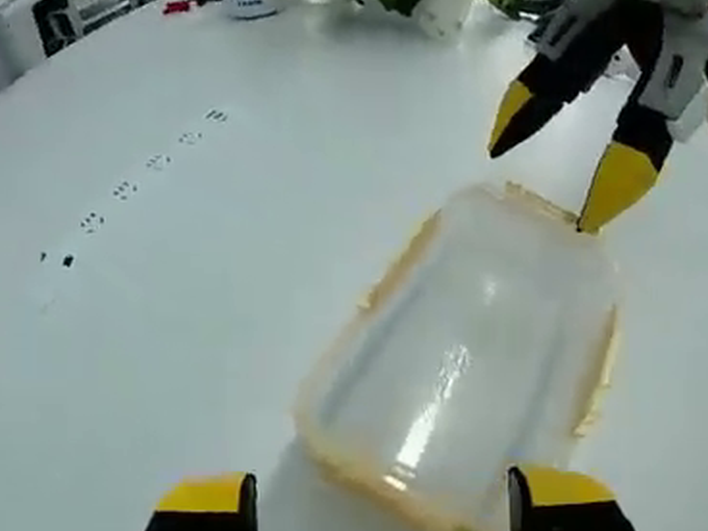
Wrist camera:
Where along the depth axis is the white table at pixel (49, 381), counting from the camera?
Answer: 21.2 cm
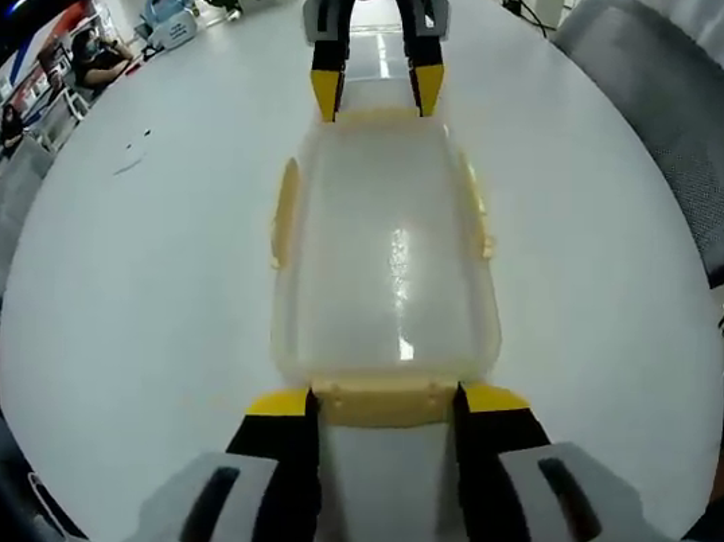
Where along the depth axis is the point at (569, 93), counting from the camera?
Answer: 20.7 cm
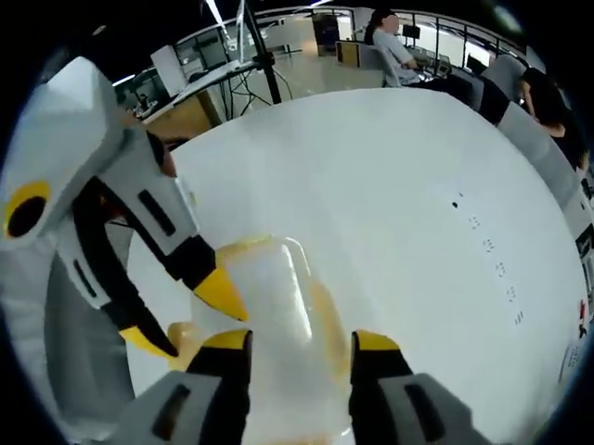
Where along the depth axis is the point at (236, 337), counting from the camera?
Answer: 8.7 cm
